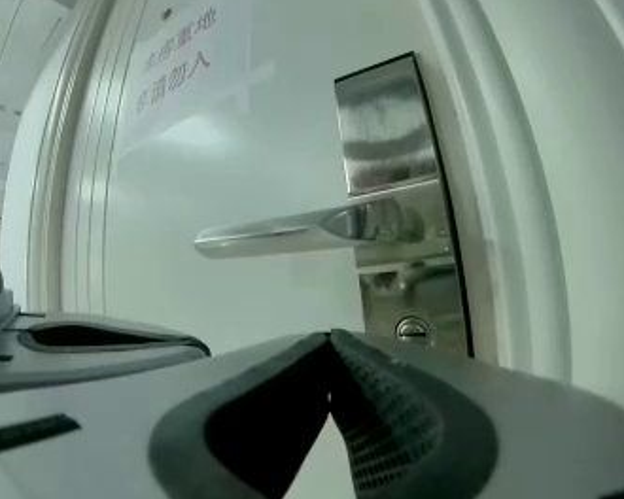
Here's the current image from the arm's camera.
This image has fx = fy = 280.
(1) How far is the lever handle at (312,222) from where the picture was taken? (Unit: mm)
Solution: 151 millimetres
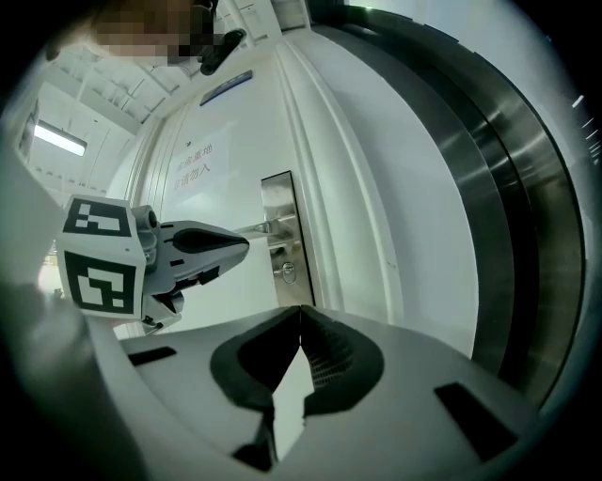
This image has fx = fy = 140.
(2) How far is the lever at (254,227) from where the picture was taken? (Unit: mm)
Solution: 210 millimetres
